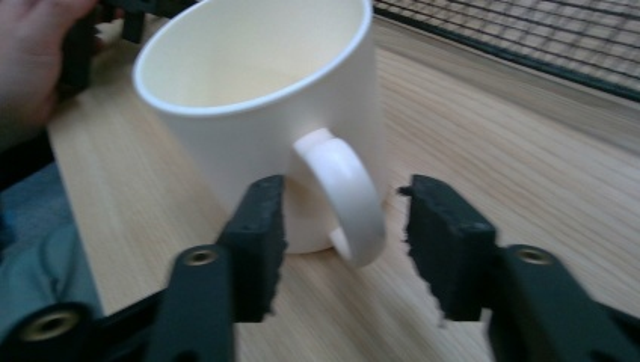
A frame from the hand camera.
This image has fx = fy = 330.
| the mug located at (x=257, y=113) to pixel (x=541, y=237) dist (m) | 0.129 |
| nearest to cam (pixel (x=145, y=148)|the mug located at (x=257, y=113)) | mug located at (x=257, y=113) |
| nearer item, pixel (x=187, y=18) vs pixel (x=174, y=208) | pixel (x=187, y=18) |
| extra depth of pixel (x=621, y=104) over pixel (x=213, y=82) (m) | 0.024 |
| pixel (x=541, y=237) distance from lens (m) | 0.138 |
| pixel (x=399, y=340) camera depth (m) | 0.126 |
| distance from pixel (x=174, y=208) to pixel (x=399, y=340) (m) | 0.141 |
